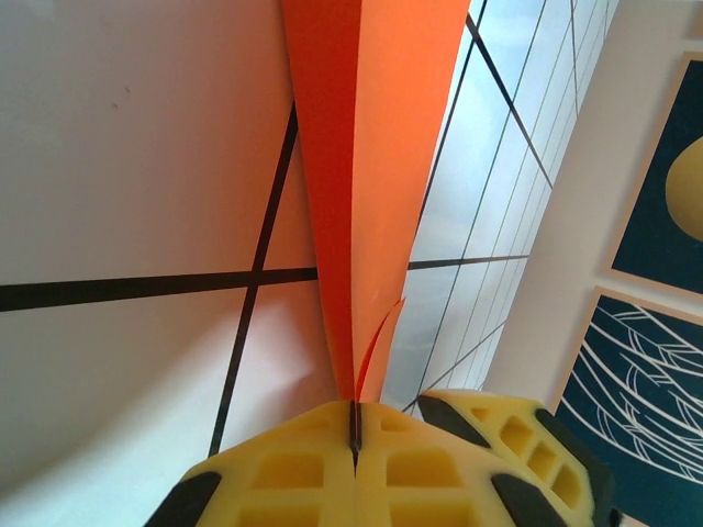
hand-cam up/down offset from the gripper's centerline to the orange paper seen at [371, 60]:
Up 0.070 m
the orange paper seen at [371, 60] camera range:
0.101 m
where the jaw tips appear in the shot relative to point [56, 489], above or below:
Above
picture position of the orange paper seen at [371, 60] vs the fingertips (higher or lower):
Higher
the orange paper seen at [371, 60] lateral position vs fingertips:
Right 0.004 m
